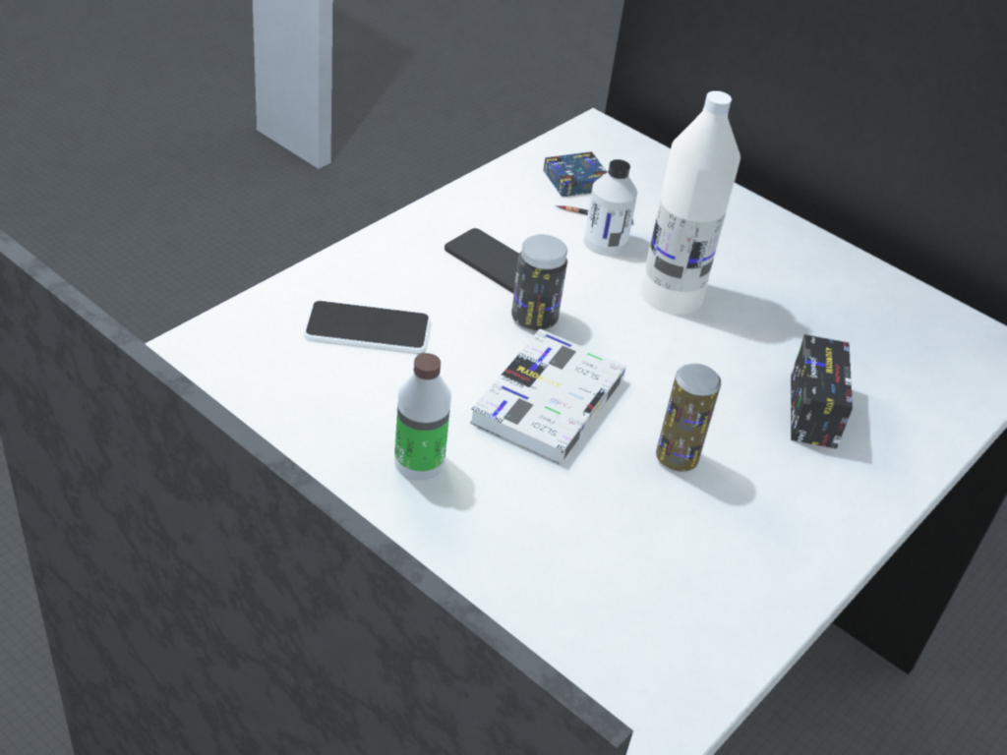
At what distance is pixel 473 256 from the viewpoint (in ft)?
5.859

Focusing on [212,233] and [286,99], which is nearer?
[212,233]

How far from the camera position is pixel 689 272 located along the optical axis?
1699mm

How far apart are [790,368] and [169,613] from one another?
844mm

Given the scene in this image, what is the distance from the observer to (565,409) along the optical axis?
1.549m

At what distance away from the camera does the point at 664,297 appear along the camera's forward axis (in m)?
1.732

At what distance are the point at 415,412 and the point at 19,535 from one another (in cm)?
127.7

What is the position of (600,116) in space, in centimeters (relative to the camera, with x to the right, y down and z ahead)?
(16.1, -43.4, 211.9)

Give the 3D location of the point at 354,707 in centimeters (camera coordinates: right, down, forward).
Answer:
(-13.8, 30.5, 118.0)

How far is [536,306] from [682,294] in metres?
0.211

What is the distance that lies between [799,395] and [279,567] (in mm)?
726

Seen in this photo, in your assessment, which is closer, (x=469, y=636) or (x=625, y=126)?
(x=469, y=636)

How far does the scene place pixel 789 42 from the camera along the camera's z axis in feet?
6.210

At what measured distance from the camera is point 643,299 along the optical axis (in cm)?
176.5

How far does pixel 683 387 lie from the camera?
143.9 cm

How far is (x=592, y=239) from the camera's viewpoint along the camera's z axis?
5.981 feet

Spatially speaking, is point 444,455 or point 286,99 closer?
point 444,455
